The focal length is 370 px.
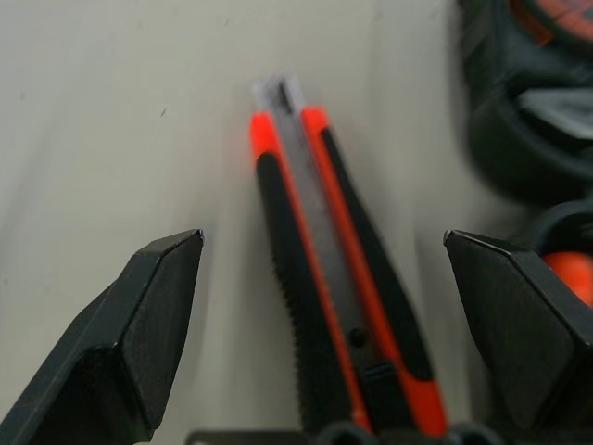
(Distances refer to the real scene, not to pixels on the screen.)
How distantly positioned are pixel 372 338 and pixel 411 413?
2.1 cm

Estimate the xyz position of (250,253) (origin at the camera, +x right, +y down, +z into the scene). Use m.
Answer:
(-0.015, 0.009, 0.119)

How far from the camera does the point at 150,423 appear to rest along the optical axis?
0.217 ft

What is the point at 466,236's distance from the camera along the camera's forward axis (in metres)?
0.09

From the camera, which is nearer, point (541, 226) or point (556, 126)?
point (541, 226)

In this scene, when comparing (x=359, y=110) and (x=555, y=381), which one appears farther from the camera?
(x=359, y=110)

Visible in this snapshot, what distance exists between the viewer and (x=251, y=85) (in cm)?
14.9

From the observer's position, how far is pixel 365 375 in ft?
0.29

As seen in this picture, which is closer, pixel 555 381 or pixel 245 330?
pixel 555 381

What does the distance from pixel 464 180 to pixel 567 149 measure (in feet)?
0.12

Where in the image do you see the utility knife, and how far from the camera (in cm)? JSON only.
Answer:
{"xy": [337, 307], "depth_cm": 10.6}

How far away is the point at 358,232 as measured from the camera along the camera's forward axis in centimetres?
11.2

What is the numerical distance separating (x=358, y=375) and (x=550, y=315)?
0.146 ft

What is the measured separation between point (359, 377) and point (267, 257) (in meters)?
0.05

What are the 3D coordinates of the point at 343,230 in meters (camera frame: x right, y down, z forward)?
(0.015, 0.002, 0.113)

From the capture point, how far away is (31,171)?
123mm

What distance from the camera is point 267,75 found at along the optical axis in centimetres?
15.2

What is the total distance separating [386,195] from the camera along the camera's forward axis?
0.13 m
